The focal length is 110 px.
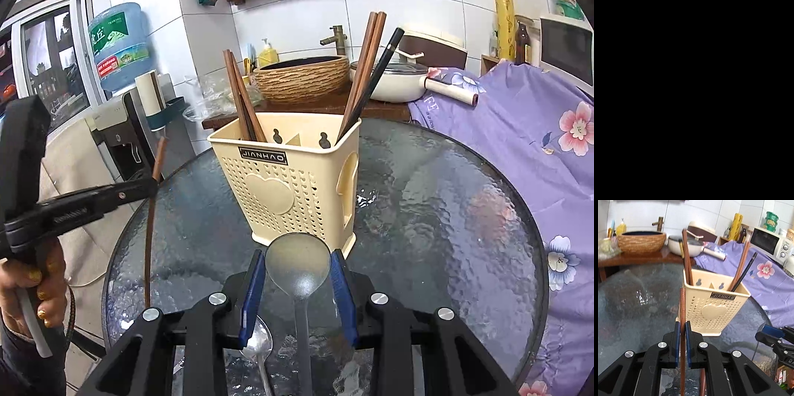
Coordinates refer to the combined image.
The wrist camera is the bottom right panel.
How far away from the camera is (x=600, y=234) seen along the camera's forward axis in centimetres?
51.1

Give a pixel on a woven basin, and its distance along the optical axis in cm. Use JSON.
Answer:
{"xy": [642, 242], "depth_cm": 54.9}

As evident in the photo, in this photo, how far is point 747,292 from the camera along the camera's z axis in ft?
0.714

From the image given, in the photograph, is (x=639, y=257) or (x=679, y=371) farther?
(x=639, y=257)

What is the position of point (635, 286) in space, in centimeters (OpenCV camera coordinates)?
(-23.6, -4.4, 37.6)

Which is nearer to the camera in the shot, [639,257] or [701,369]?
[701,369]

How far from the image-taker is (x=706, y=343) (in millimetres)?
80

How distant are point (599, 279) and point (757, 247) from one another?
144.6cm

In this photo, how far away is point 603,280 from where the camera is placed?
554 millimetres

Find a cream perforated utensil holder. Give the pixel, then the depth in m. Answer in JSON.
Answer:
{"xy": [716, 308], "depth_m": 0.217}

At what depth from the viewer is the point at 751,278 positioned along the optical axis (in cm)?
75.6

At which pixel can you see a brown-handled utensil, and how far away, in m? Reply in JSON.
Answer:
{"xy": [702, 385], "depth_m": 0.173}

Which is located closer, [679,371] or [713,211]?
[679,371]

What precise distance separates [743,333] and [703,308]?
0.220m

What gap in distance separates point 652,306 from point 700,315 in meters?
0.176

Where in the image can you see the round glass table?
(621,315)

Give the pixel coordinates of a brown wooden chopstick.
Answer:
(682, 312)

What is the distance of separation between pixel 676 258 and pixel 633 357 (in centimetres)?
72.4

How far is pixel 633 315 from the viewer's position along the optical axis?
276 millimetres

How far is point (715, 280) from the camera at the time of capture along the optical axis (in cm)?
25.4

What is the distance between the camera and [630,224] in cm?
70.4

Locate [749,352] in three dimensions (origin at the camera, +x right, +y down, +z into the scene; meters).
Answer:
(0.175, 0.169, 0.278)
